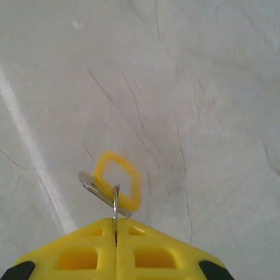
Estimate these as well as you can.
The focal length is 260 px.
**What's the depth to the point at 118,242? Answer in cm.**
7.3 cm

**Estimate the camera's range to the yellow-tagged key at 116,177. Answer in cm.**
17.3 cm

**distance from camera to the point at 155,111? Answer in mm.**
172 mm

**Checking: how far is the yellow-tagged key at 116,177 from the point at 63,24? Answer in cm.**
10.8 cm

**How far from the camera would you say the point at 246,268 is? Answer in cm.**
17.5 cm

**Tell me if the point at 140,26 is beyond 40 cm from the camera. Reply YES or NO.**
NO

